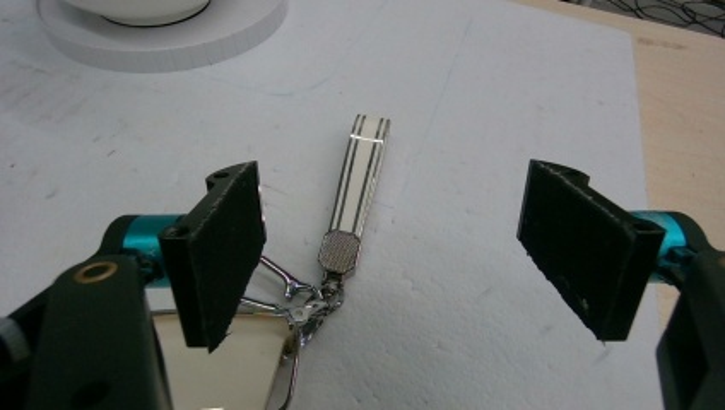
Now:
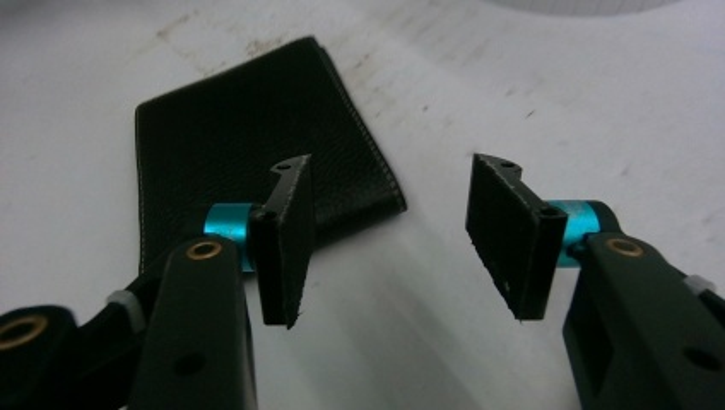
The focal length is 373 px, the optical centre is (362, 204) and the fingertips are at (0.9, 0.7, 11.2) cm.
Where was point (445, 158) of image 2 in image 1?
[23, 204]
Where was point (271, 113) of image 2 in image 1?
out of view
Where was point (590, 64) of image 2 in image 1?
[167, 106]
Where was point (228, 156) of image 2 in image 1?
out of view
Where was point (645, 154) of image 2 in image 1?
[194, 165]
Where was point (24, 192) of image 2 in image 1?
out of view
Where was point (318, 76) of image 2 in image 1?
out of view
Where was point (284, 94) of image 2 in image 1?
out of view
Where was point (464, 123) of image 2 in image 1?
[48, 171]
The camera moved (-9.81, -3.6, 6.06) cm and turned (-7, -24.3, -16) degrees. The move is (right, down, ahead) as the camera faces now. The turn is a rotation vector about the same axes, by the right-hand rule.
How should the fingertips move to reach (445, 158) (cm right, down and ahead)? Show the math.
Match in image 1: (23, 204)
Lens distortion: small
With the camera's turn undone = (23, 204) rotated by (7, 24.3, 16) degrees = (252, 108)
Parallax in x = 252 − 445 = -193 px
Pixels from centre = 252 − 362 = -110 px
Depth = (focal length × move right − pixels from centre × move ahead) / parallax = (373 × (-9.81) − (-110) × 6.06) / (-193) = (-3659.13 − (-666.6)) / (-193) = -2992.53 / (-193) = 15.5 cm
Right of the camera = (x − centre x) × depth / focal length = (445 − 362) × 15.5 / 373 = 3.4 cm
Down from the camera = (y − centre y) × depth / focal length = (158 − 204) × 15.5 / 373 = -1.9 cm
From the fingertips = (right, down, depth) − fingertips = (3.4, -1.9, 15.5) − (0.9, 0.7, 11.2) = (2.5, -2.6, 4.3) cm
Would closing now pinch that exact spot? no
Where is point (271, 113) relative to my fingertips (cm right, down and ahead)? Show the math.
Match in image 1: out of view, so can't triangulate
Depth ≈ 17.1 cm
Right of the camera = (x − centre x) × depth / focal length = (271 − 362) × 17.1 / 373 = -4.2 cm
Down from the camera = (y − centre y) × depth / focal length = (113 − 204) × 17.1 / 373 = -4.2 cm
From the fingertips = (right, down, depth) − fingertips = (-4.2, -4.2, 17.1) − (0.9, 0.7, 11.2) = (-5.1, -4.9, 5.9) cm
Would closing now pinch that exact spot? no
